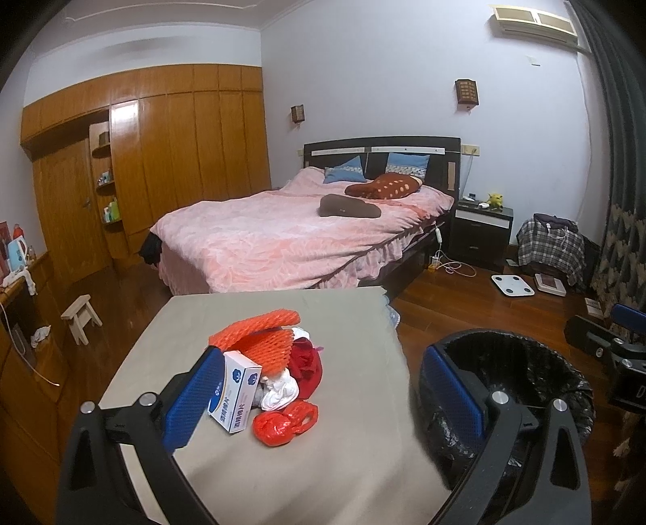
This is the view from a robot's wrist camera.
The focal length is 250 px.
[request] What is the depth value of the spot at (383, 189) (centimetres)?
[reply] Maybe 163.7 centimetres.
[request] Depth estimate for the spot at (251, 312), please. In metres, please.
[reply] 0.544 metres or so.
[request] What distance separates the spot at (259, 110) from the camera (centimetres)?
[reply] Somewhere near 301.7 centimetres.
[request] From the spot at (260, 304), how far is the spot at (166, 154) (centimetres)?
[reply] Looks like 291.2 centimetres.
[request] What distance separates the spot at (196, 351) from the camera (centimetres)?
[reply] Maybe 42.7 centimetres.
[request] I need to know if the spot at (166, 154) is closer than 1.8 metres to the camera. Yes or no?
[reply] no
